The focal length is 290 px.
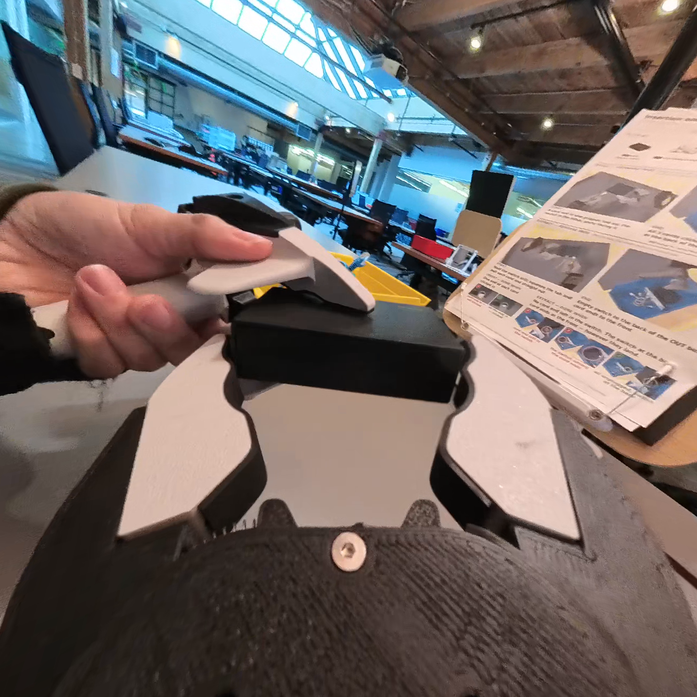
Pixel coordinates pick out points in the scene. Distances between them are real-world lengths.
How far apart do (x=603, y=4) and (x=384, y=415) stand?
445.1 centimetres

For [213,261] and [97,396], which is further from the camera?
[97,396]

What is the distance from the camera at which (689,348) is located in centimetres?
30.5

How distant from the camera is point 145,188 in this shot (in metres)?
0.807

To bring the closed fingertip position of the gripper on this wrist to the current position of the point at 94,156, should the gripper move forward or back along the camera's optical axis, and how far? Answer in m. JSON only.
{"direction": "forward", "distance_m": 0.826}

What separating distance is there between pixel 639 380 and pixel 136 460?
438 millimetres

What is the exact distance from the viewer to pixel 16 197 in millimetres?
128

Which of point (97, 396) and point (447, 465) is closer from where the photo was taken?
point (447, 465)

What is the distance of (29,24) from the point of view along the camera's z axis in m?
4.051

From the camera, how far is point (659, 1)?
2824 mm

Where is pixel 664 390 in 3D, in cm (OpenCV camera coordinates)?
(32.5, 4.3, 30.0)

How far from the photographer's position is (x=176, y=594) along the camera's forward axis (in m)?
0.045

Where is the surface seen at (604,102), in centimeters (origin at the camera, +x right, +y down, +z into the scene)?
(373.8, -358.5, 426.2)

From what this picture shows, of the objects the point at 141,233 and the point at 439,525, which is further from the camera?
the point at 141,233

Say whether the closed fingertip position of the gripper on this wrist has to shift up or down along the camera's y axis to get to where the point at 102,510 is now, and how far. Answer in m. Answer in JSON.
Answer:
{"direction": "down", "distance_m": 0.041}

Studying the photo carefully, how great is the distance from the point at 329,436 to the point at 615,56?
508.8 centimetres

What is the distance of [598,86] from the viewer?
4.123m

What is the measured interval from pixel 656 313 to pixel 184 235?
468mm

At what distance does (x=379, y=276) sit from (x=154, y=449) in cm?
58.8

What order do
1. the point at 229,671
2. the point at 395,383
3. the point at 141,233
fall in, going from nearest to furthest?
the point at 229,671, the point at 395,383, the point at 141,233

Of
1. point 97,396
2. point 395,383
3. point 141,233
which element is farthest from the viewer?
point 97,396

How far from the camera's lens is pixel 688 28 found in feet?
1.848

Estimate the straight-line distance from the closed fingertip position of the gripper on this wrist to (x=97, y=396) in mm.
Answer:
244

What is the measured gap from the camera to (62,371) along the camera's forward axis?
13.2cm

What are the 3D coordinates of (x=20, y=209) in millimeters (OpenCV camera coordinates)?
(-140, -59, 125)

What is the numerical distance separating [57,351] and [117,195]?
0.733 metres

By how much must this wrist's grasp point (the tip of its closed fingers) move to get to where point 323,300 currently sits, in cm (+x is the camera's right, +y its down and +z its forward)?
(-1.1, -1.4, -1.3)
